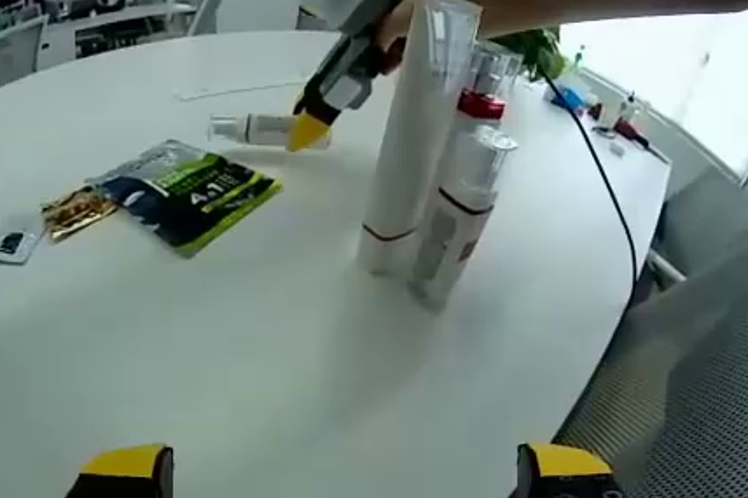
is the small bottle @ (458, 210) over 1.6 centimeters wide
yes
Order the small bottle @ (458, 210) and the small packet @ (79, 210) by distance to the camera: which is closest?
the small bottle
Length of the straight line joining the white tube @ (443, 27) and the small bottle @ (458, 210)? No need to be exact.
10 centimeters
